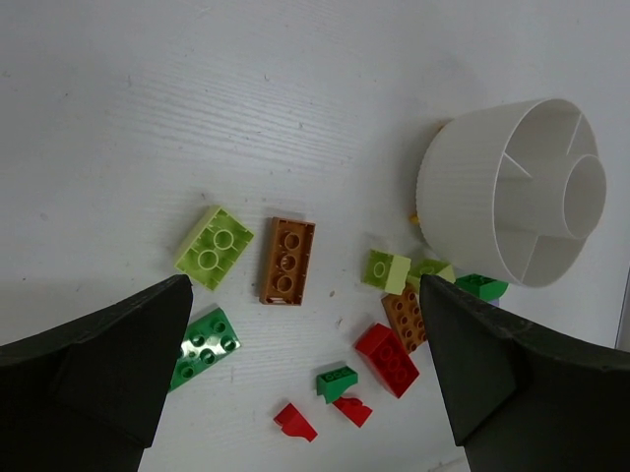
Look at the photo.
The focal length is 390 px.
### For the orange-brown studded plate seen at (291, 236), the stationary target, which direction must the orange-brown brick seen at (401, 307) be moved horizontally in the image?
left

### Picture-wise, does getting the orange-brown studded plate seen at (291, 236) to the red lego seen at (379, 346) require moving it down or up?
down

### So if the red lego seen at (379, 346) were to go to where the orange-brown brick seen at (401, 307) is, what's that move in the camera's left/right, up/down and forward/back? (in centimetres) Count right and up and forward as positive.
(2.2, 3.1, 1.6)

